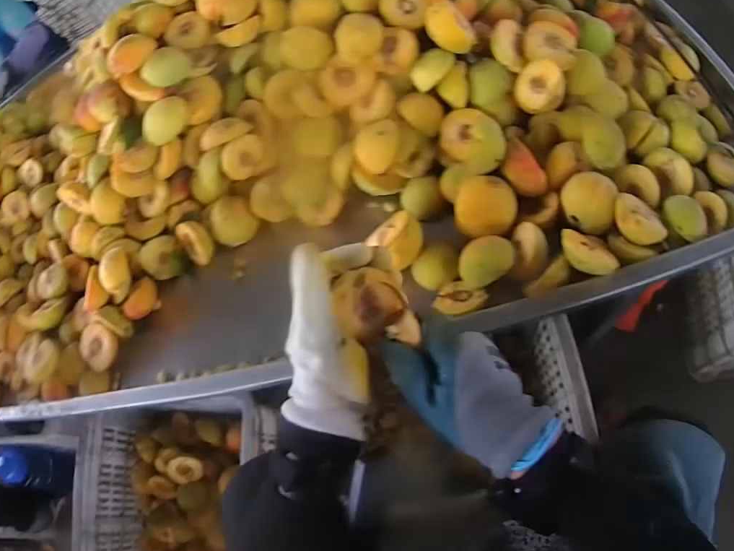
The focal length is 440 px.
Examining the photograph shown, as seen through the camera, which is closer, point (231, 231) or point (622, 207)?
point (622, 207)

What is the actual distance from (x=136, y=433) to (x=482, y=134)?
0.80 metres

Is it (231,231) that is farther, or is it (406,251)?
(231,231)

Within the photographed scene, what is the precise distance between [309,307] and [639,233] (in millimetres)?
321

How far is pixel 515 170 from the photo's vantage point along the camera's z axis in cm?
42.9

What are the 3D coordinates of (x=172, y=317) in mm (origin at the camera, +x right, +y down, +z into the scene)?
(-258, 57, 549)

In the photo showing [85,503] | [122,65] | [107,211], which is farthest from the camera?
[85,503]

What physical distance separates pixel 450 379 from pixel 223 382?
0.23 meters

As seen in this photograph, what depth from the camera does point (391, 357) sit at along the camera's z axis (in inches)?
13.08

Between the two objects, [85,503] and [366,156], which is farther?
[85,503]

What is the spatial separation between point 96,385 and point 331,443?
392 millimetres

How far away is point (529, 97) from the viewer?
1.427 ft

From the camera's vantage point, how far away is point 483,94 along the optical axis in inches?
17.96

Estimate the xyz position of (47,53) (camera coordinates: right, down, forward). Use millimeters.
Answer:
(-1166, -867, 1193)

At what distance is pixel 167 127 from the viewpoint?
47.2cm

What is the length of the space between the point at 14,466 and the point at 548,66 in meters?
1.17

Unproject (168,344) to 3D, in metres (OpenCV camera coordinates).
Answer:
(-0.258, 0.092, 0.532)

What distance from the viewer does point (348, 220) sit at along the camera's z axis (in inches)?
21.61

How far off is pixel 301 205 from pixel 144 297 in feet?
0.79

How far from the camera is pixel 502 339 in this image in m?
0.80

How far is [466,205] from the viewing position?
0.45 metres

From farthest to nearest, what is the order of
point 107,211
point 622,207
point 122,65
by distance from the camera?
point 107,211, point 122,65, point 622,207

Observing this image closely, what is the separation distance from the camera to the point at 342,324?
0.33m
